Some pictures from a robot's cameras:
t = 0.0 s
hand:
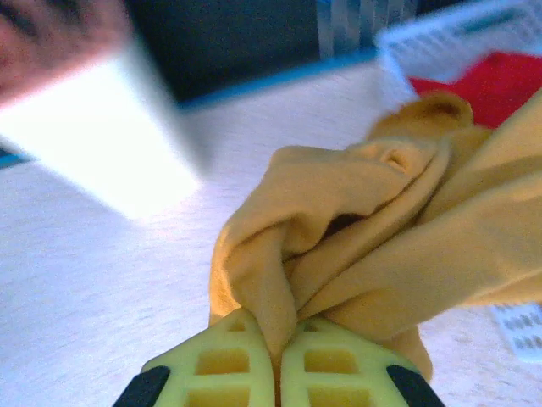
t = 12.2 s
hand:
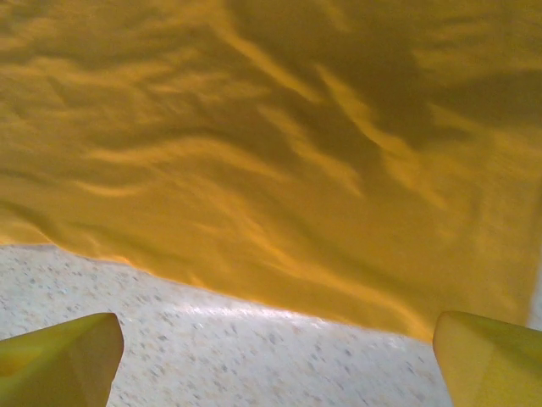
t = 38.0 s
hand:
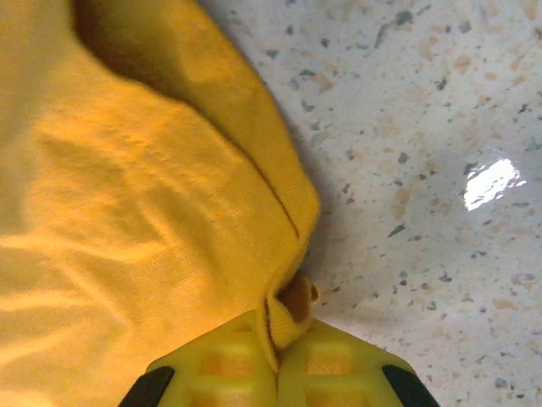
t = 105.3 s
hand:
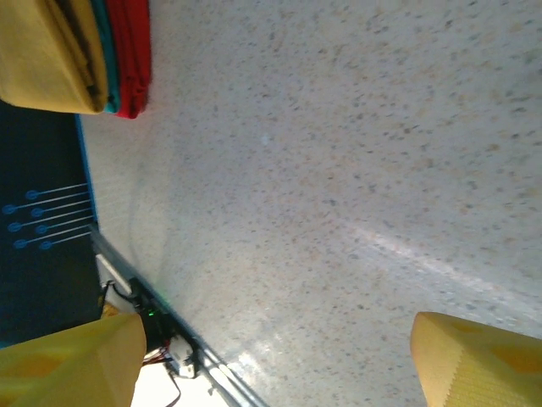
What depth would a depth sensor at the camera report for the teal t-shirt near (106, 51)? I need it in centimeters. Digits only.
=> 30.7
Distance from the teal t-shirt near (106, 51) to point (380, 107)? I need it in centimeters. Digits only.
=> 26.7
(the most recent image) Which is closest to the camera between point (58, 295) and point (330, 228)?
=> point (330, 228)
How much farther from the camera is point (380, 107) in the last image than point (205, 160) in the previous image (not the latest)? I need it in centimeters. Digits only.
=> 9.5
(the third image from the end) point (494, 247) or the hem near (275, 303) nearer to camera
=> point (494, 247)
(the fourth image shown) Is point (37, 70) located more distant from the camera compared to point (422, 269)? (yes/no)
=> Yes.
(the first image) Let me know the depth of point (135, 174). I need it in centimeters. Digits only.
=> 33.4
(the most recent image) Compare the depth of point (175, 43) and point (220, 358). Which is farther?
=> point (220, 358)
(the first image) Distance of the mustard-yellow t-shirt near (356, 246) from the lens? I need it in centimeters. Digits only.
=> 8.7
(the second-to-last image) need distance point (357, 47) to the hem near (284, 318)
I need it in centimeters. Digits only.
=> 6.0
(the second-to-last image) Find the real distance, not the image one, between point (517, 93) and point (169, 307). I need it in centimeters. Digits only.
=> 10.4
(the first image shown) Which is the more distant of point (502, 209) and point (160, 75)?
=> point (160, 75)
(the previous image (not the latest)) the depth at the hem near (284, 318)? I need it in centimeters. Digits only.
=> 7.4
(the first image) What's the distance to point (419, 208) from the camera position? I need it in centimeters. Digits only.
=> 9.1
